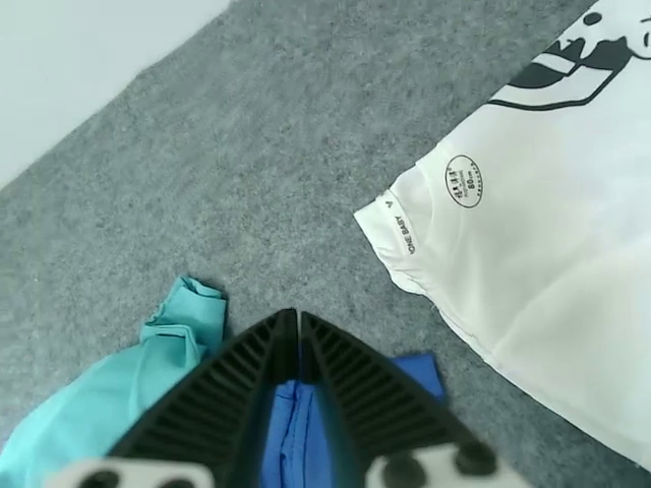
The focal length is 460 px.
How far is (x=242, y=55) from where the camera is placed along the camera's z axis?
16.04 inches

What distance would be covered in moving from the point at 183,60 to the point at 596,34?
33.9 centimetres

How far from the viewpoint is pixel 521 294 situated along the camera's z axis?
25.2 centimetres

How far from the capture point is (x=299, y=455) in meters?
0.27

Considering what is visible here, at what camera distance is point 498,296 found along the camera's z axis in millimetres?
254

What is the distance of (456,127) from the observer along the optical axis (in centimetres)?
29.2

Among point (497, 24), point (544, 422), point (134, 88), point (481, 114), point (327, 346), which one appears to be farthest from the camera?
point (134, 88)

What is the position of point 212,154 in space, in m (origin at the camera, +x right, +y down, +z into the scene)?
(-0.094, -0.077, 0.390)

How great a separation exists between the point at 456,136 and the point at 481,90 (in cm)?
5.3

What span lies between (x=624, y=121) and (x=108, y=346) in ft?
1.31

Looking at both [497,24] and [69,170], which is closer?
[497,24]

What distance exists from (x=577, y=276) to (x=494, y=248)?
4.4 cm

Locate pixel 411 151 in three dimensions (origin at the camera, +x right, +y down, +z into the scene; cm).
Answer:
(6.2, -6.5, 32.1)

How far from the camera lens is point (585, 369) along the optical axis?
0.784 feet

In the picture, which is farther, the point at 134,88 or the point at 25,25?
the point at 134,88

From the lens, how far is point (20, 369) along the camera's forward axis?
1.337ft

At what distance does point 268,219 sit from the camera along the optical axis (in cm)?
35.2
